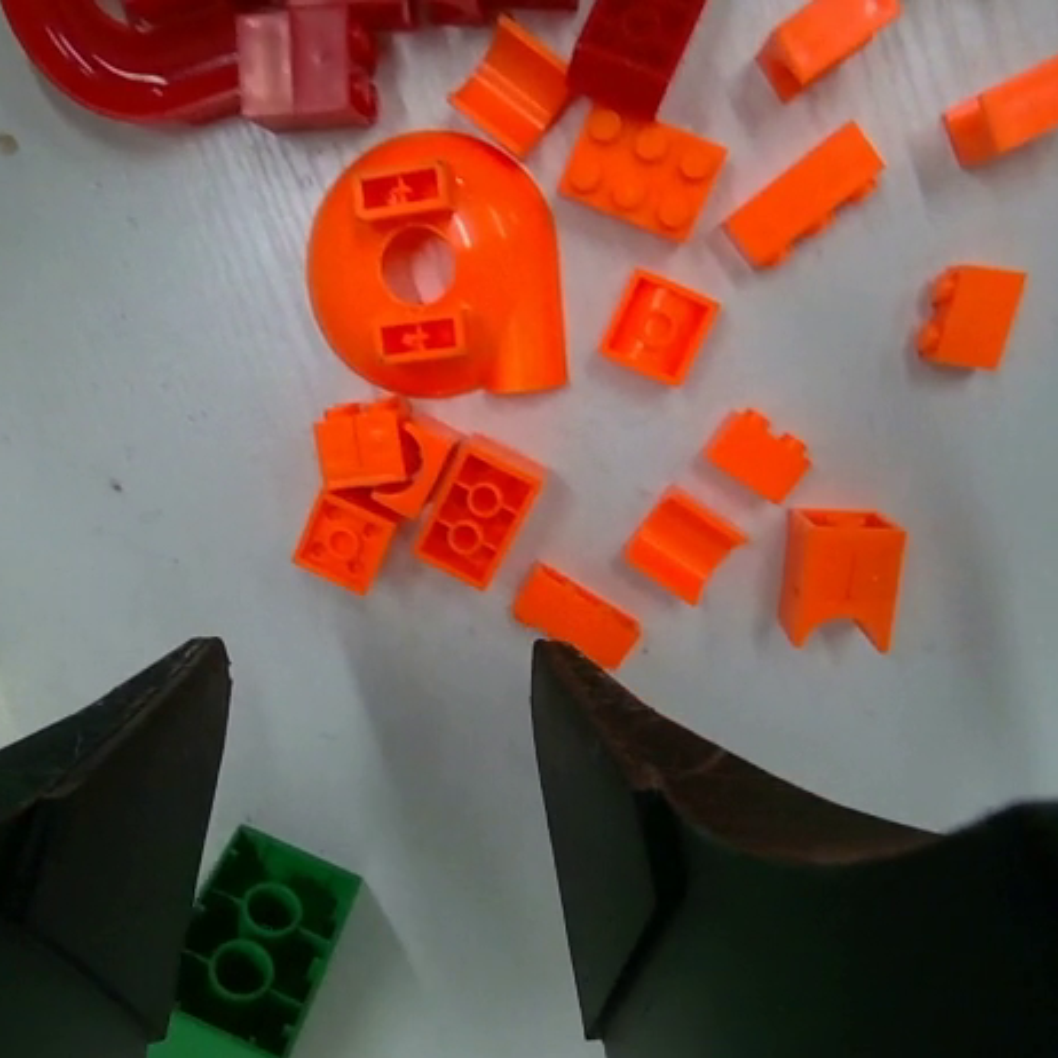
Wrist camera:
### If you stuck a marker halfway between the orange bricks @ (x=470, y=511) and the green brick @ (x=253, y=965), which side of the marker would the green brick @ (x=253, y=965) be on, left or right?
left

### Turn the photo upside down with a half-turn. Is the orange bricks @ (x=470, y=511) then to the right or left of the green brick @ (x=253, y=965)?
left

